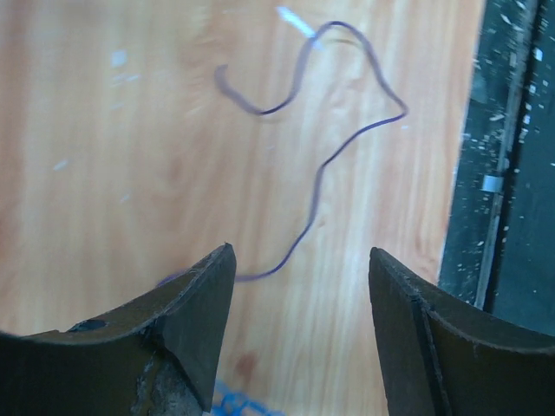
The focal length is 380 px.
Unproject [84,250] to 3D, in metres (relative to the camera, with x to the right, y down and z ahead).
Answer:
(-0.114, 0.025, 0.229)

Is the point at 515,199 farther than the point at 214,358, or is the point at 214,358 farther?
the point at 515,199

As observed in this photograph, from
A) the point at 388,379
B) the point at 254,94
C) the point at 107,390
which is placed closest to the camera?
the point at 107,390

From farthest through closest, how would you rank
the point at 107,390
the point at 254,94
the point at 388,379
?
the point at 254,94
the point at 388,379
the point at 107,390

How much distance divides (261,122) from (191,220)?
72 millimetres

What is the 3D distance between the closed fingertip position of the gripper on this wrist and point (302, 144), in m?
0.10

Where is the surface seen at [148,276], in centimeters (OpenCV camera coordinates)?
(-7.7, 4.2, 23.1)

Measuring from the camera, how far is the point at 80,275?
229mm

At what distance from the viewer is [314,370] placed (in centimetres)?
23.7

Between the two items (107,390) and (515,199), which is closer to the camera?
(107,390)

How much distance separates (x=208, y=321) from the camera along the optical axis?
4.31 inches

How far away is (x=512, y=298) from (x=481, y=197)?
0.07 m

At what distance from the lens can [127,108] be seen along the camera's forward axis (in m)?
0.22

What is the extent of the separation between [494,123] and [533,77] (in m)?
0.04

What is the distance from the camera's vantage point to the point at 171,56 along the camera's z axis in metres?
0.22

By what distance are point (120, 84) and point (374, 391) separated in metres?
0.25

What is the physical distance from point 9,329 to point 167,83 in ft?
0.57

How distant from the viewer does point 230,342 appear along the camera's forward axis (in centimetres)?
23.5

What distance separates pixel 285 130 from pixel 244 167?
3.4 centimetres

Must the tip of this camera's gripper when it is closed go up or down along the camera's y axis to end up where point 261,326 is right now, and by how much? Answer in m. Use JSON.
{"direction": "down", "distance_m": 0.055}

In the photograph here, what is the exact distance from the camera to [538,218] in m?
0.23

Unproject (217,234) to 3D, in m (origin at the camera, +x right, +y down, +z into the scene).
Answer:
(-0.036, 0.016, 0.230)

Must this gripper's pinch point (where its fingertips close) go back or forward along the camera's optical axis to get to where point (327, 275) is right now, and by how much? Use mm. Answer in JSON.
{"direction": "forward", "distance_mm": 84}

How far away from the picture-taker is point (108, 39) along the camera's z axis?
0.725ft

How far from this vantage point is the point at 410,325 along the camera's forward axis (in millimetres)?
92

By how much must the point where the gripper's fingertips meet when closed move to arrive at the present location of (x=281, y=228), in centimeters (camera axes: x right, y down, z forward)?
(-0.7, -0.6, 8.2)

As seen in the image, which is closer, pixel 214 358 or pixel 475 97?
pixel 214 358
